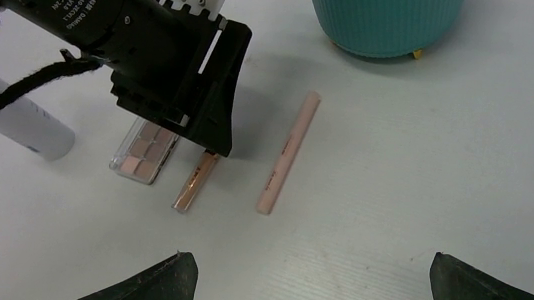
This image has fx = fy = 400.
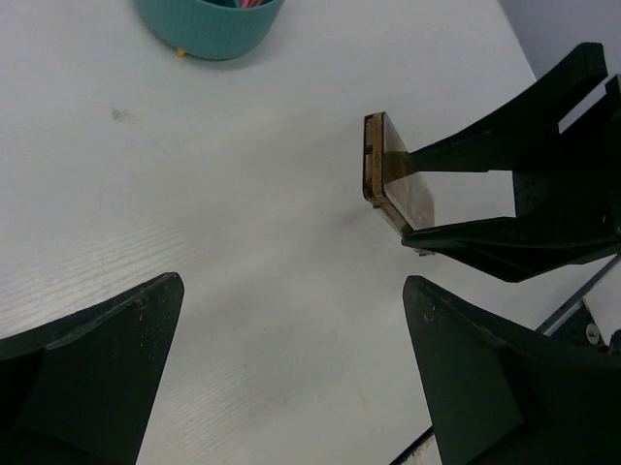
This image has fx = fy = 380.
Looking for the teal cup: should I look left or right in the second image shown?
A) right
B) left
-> B) left
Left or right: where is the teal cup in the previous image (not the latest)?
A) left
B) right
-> B) right
